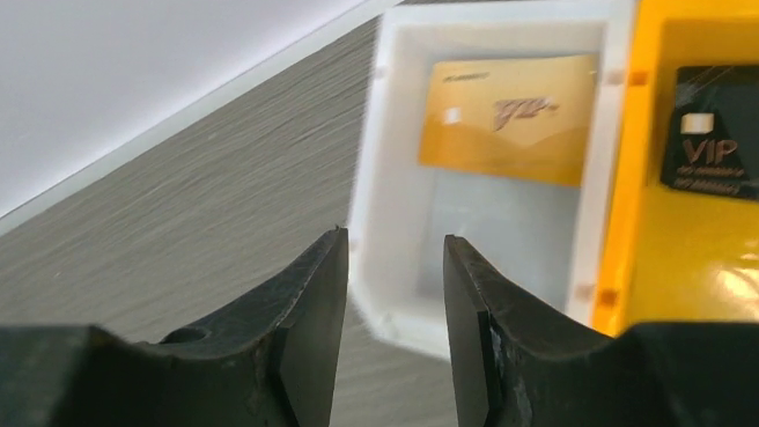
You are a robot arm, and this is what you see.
Which side of the image is free of the orange-yellow card at (509, 117), left or right?
left
If a marble started at the orange-yellow card at (509, 117) and rolled straight toward the right edge of the photo, would it cross the photo's centre line?
no
